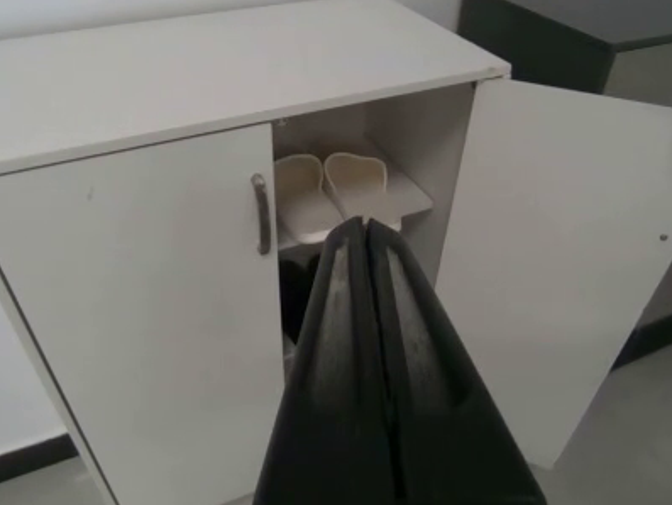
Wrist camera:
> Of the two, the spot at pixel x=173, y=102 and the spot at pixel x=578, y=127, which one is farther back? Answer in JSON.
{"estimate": "spot at pixel x=578, y=127"}
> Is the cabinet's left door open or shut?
Shut
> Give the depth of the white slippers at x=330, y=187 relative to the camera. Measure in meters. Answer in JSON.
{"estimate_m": 0.636}
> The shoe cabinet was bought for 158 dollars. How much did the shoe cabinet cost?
158 dollars
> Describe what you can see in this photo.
A black gripper points toward a white cabinet standing against a wall. One of its doors is swung open, showing a pair of pale slippers on a shelf and something dark below. A dark piece of furniture or box stands behind the cabinet on the right.
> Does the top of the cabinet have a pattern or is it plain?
It is plain
